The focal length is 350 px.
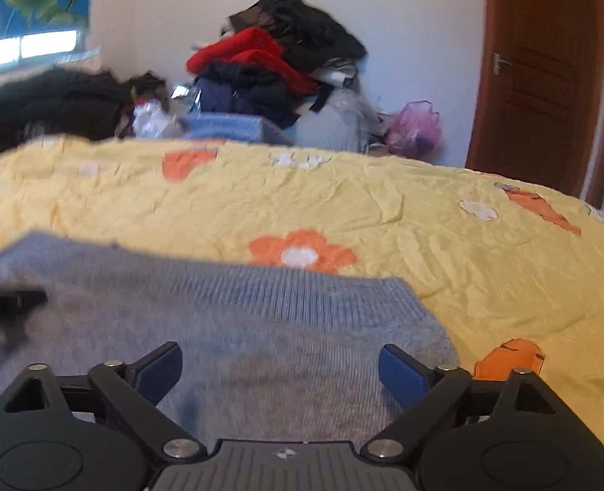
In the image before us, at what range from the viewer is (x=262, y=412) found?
5.92 inches

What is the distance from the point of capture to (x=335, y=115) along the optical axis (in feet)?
5.648

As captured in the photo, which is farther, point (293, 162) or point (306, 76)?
point (306, 76)

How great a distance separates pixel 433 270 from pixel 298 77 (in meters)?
1.626

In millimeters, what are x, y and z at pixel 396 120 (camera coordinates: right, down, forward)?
(549, -725, 1866)

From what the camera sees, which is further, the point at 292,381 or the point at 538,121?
the point at 538,121

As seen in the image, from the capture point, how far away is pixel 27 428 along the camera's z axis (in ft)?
0.146

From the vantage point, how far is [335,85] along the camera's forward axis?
1758 millimetres

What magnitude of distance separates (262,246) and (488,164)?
2.168 m

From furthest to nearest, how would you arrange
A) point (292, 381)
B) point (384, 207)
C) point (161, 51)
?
point (161, 51) > point (384, 207) > point (292, 381)

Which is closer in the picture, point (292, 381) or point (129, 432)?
point (129, 432)

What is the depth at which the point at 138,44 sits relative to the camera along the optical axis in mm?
2362

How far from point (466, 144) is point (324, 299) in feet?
7.291

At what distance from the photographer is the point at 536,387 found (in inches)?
2.75

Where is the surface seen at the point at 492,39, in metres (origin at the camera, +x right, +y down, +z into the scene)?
(1.200, -1.303, 1.648)

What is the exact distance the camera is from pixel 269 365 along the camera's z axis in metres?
0.175

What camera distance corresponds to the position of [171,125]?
32.73 inches

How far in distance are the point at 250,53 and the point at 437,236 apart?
1493 mm

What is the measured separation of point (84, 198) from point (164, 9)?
269.0 cm

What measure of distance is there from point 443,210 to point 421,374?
1.188 ft

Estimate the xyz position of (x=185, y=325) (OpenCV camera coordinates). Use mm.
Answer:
(-72, 49, 202)

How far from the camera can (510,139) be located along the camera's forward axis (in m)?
1.887

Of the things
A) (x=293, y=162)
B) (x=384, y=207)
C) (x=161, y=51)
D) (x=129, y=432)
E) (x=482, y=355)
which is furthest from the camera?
(x=161, y=51)
